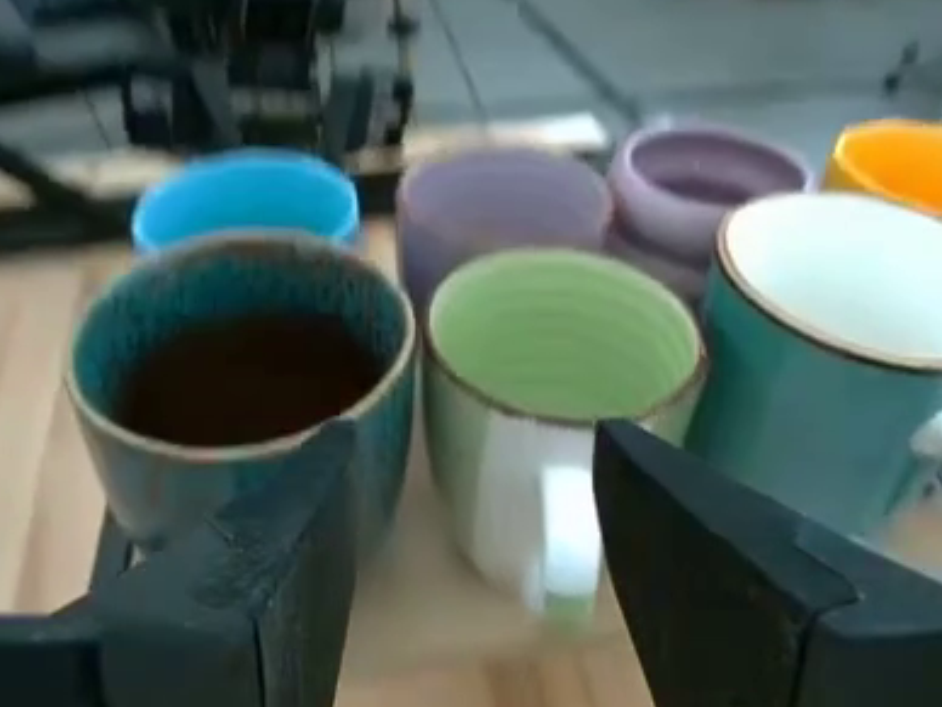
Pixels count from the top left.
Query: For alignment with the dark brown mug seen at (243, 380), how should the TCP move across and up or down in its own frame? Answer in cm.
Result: 7.2 cm to the left; 6.9 cm down
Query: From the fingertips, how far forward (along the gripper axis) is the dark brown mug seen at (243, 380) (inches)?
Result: about 6.5 in
